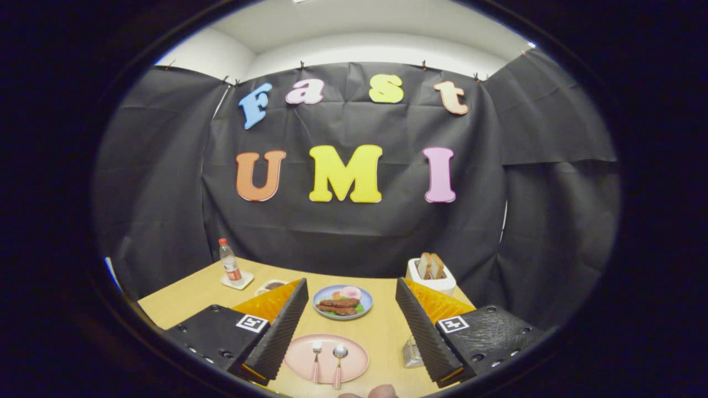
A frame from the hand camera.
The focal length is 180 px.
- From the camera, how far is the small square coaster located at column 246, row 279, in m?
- Roughly 0.541m from the viewpoint.
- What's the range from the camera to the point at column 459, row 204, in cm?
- Roughly 79.9cm.
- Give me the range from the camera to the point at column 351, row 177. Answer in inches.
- Close to 32.6in.
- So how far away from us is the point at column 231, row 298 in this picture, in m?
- I'd say 0.408m.
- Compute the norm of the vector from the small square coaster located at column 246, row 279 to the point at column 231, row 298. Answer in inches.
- Close to 5.4in.
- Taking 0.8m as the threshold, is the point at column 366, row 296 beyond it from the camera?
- No
